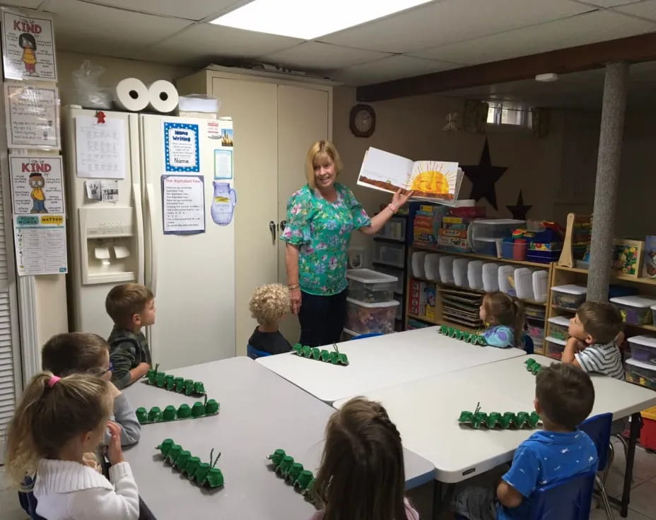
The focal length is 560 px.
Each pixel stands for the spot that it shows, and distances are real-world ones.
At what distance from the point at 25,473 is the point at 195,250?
2087 millimetres

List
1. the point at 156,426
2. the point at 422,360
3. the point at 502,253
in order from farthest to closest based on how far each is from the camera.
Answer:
the point at 502,253
the point at 422,360
the point at 156,426

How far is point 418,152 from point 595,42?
2222mm

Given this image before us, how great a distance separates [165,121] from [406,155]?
253 centimetres

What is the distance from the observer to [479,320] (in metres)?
3.99

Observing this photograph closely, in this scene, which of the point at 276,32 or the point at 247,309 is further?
the point at 247,309

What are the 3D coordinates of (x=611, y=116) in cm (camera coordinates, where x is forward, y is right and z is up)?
(298, 151, 76)

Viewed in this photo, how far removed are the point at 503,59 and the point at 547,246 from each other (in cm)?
120

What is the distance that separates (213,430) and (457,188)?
2.03m

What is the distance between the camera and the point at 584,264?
3326 millimetres

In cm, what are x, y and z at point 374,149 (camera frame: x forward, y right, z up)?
(328, 27, 65)

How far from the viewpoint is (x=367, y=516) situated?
1.15m

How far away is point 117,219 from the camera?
9.94 feet

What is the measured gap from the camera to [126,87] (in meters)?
2.99

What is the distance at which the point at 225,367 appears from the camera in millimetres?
2338

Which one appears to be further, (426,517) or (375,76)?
(375,76)

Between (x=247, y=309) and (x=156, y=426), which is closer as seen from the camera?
(x=156, y=426)

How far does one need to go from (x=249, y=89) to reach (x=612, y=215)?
233 centimetres

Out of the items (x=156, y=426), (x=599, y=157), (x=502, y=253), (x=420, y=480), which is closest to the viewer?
(x=420, y=480)

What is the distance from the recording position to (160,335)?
3.28m

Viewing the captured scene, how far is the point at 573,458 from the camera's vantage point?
157 cm

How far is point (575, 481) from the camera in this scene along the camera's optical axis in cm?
156

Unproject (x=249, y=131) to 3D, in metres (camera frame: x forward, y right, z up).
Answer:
(3.74, -0.53, 0.86)
